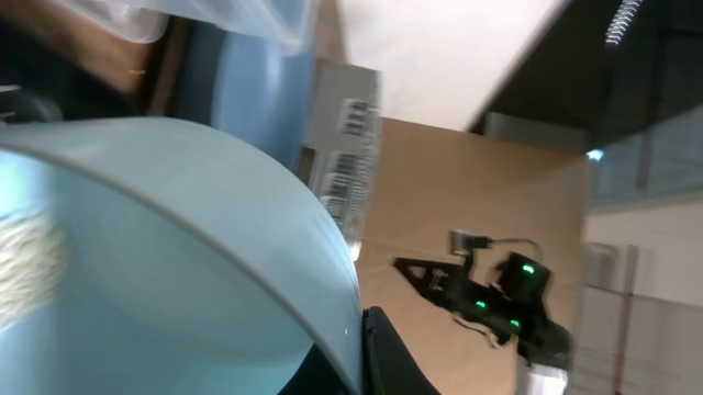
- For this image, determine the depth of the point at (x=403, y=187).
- Roughly 113.8 cm.
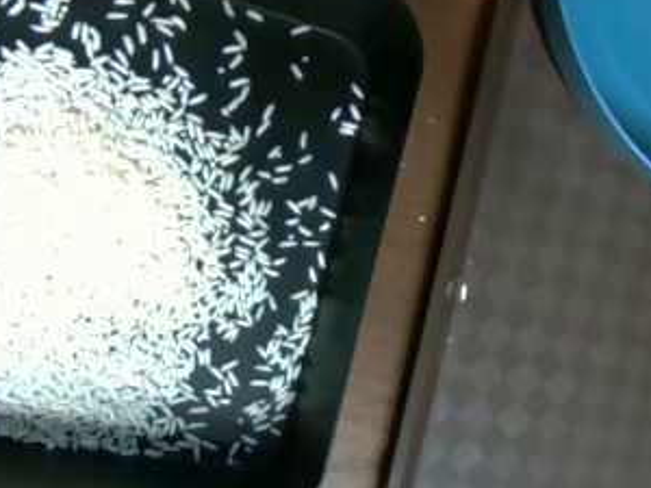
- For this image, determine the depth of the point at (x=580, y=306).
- Roughly 28.7 cm.
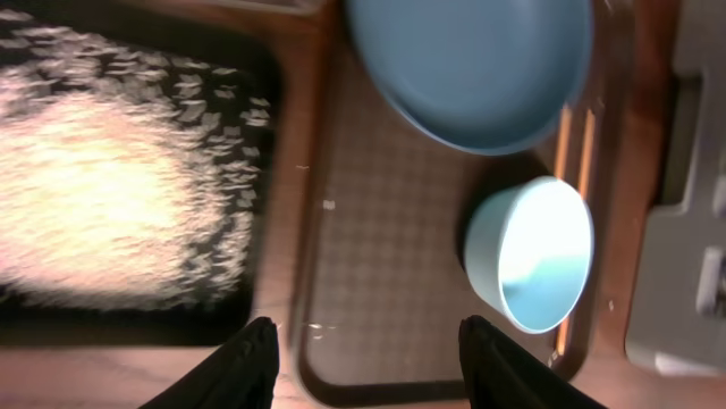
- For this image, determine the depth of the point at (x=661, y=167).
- Roughly 40.7 cm.
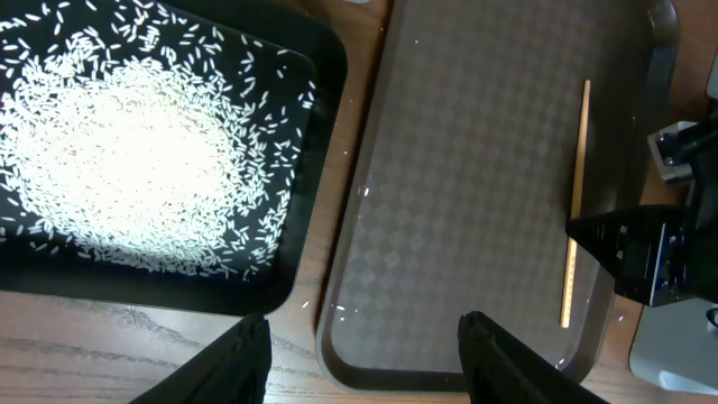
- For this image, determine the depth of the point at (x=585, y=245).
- Roughly 32.2 cm.
